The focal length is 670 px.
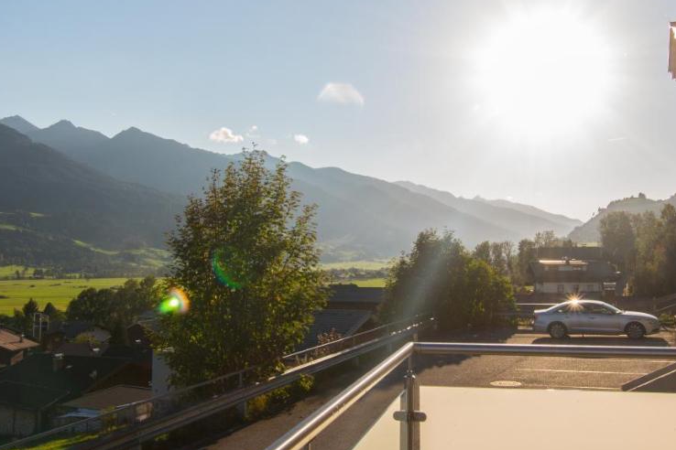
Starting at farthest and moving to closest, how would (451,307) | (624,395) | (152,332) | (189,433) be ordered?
(451,307) > (152,332) > (189,433) > (624,395)

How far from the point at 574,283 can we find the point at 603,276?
4.20 metres

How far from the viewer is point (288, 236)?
14.8 m

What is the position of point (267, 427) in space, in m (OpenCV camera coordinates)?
(-1.26, 3.60, 12.39)

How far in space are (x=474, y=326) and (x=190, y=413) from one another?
58.1 feet

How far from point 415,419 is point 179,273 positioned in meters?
11.5

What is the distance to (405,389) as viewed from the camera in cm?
314

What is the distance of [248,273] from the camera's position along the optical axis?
13.9 m

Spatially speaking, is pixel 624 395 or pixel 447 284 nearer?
pixel 624 395

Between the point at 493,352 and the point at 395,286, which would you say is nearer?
the point at 493,352

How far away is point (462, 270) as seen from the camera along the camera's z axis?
27208 mm

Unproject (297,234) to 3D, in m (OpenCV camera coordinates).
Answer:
(-0.89, 0.19, 14.97)

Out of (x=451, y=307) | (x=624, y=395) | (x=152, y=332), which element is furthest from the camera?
(x=451, y=307)

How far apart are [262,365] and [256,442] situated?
2596 mm

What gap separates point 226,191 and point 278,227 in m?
1.36

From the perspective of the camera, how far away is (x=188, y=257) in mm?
14155

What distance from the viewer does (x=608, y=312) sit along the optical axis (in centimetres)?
2408

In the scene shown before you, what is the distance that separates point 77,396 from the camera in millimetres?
62667

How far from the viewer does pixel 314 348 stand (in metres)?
16.6

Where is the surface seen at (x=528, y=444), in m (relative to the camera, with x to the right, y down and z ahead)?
(0.90, 1.03, 3.25)

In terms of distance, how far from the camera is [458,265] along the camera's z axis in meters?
27.2

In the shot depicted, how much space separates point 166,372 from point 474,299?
19.3 meters

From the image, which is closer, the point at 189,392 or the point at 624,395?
the point at 624,395
